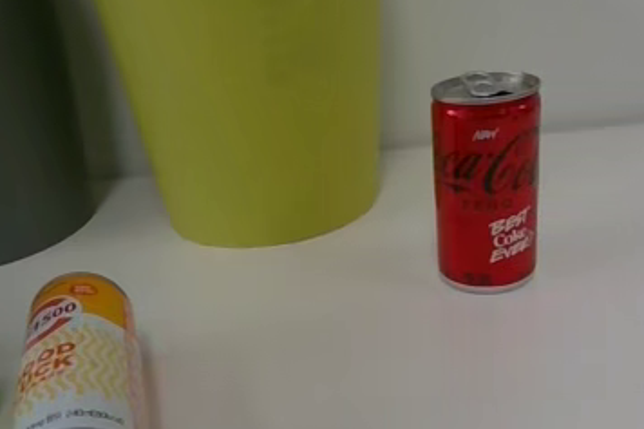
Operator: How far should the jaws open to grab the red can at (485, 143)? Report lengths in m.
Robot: About 0.049 m.
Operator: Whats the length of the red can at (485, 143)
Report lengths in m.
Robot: About 0.111 m.
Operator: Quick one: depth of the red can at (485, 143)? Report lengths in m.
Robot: About 0.335 m.
